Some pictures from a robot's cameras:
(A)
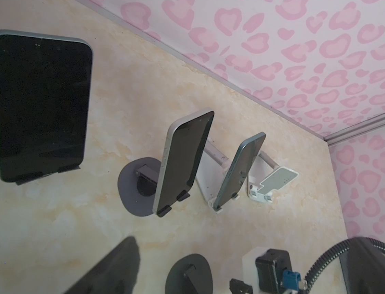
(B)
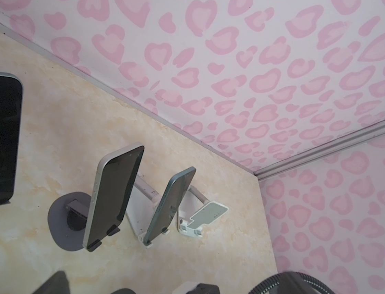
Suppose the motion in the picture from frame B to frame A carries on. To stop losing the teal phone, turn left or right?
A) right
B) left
A
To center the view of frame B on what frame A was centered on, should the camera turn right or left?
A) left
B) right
A
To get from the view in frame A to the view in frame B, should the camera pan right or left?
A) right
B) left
A
